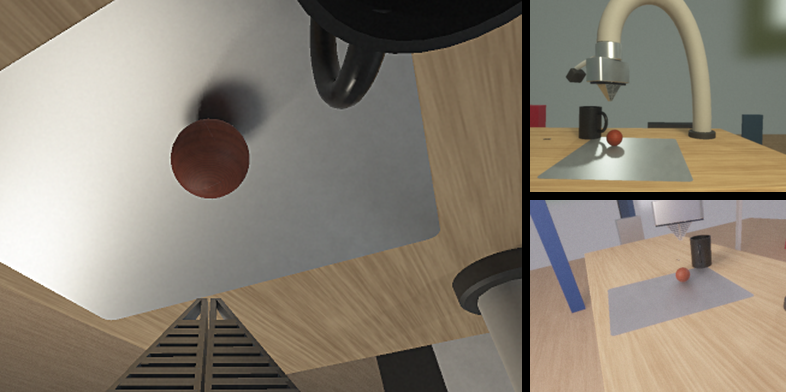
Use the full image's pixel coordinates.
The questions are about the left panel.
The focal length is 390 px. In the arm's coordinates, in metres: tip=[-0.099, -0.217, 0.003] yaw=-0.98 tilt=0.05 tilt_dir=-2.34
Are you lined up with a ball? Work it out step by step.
Ball: pixel (209, 158)
Going straight down, the gripper lands at: (214, 140)
Offset right in the image ≈ -0.002 m
Offset up in the image ≈ -0.005 m
Image right, in the arm's axes = (cos(yaw), sin(yaw)) = (cos(-0.98), sin(-0.98)) = (0.557, -0.830)
Image up, in the arm's axes = (-sin(yaw), cos(yaw)) = (0.830, 0.557)
Move = offset right × image right + offset up × image up = -0.002 × (0.557, -0.830) + (-0.005) × (0.830, 0.557) = (-0.005, -0.001) m
Goal = tip + move = (-0.099, -0.217) + (-0.005, -0.001) = (-0.104, -0.218) m
Distance to move = √((-0.005)² + (-0.001)²) = 0.005 m
Lined up (within 0.02 m)? 0.005 < 0.02, so yes
